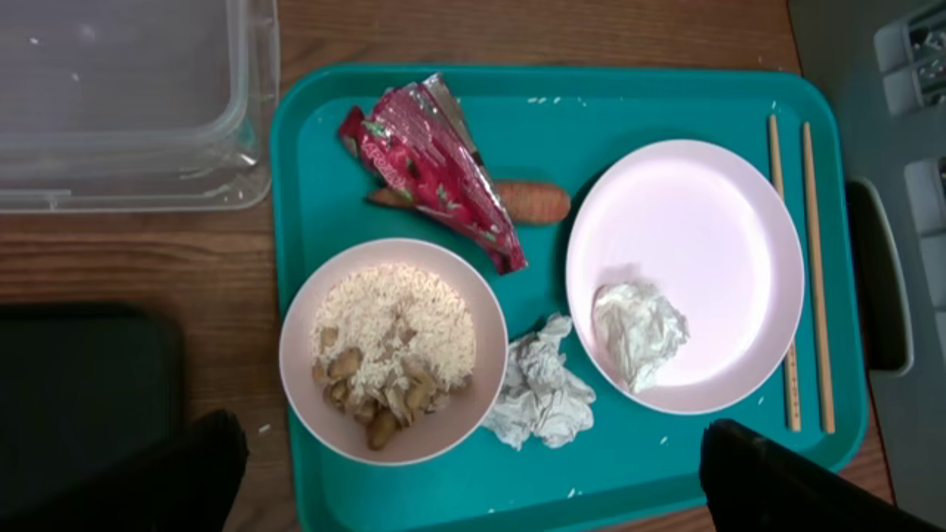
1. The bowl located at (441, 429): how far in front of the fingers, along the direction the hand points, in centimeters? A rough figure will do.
approximately 13 centimeters
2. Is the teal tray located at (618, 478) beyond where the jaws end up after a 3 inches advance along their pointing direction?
yes
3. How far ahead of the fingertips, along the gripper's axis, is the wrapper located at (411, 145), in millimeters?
approximately 208 millimeters
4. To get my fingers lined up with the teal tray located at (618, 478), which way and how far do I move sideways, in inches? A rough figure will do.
4 inches right
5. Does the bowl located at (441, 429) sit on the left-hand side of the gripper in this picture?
yes
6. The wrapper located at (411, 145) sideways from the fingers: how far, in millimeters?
36 millimeters left
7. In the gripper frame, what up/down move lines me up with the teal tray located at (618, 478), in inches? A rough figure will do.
8 inches down
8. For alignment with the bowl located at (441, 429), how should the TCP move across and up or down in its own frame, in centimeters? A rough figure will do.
2 centimeters left, 13 centimeters down
